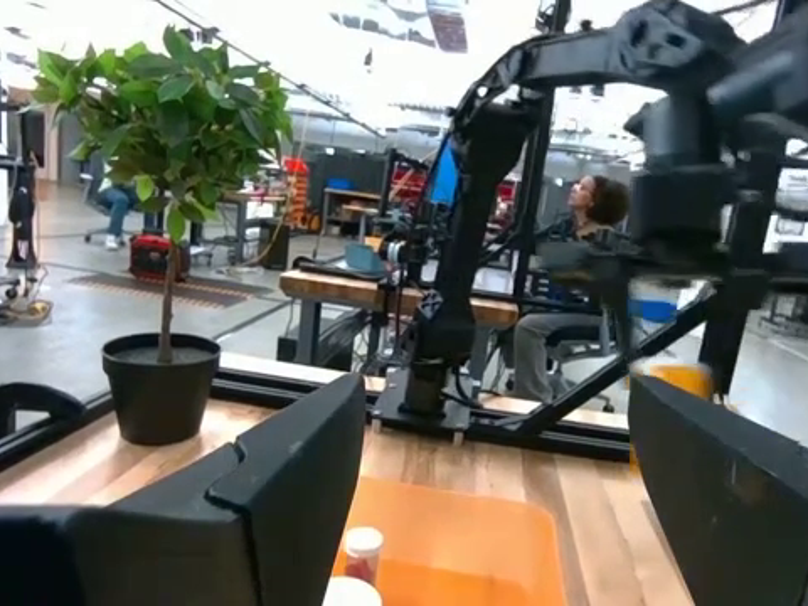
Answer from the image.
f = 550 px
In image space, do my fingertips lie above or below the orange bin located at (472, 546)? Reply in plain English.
In the shot, the fingertips are above the orange bin located at (472, 546).
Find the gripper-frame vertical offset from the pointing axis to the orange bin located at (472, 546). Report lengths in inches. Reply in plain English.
The gripper should go 11.7 inches down.
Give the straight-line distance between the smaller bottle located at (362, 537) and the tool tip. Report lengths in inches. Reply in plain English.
Roughly 12.9 inches.
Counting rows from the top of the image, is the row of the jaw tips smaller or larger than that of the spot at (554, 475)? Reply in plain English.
The row number is smaller for the jaw tips.
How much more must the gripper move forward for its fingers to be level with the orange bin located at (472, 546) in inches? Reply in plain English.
I'd say 10.8 inches.
